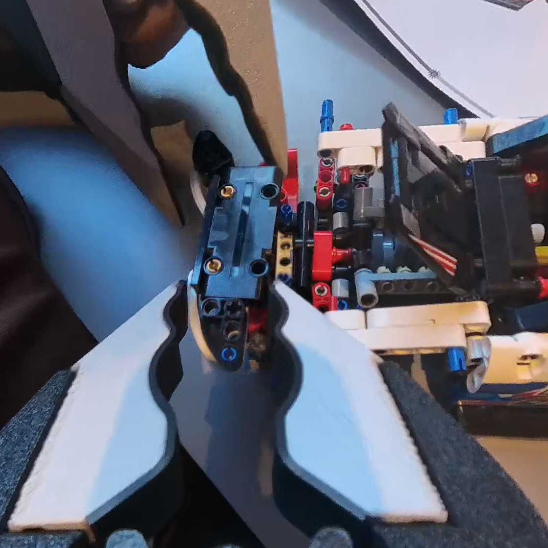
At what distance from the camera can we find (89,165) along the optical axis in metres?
0.24

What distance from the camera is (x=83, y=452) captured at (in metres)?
0.07

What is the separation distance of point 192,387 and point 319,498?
0.414 ft

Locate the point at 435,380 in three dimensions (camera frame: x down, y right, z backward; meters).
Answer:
(0.048, 0.069, -0.176)

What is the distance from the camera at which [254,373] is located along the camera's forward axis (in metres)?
0.18

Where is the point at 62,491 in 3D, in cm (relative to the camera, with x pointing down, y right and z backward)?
(3.7, -3.6, -5.8)

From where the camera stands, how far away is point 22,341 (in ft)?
0.51

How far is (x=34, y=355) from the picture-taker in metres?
0.16

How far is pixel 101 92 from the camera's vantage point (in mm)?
146

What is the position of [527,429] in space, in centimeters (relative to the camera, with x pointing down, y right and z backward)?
(6.1, 9.5, -15.6)

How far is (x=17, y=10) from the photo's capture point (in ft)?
0.45

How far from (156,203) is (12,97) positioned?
20.2 cm

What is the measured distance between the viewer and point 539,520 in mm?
64

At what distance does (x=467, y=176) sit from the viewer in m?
0.16
